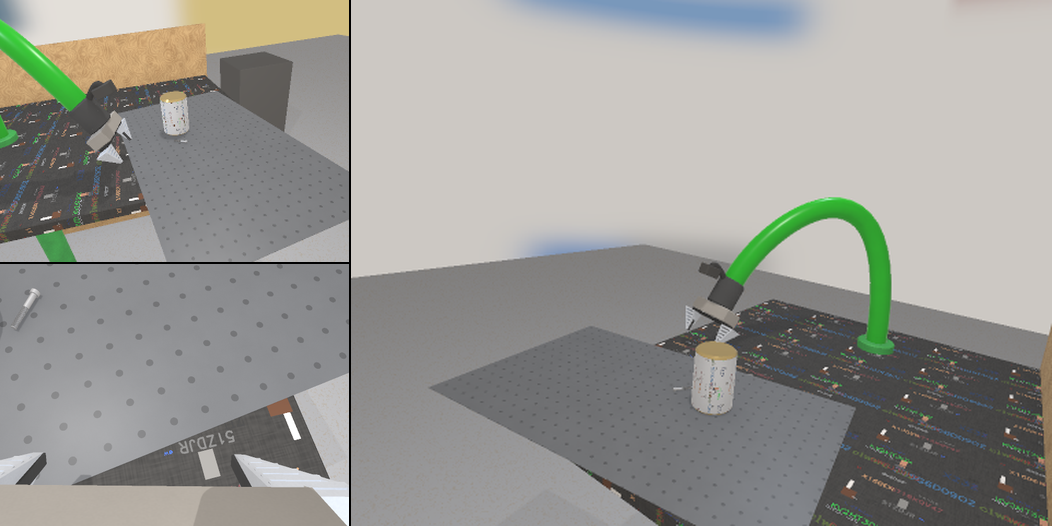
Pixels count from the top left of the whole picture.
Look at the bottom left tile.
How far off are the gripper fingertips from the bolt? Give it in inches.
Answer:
The distance separating the bolt from the fingertips is 6.3 inches.
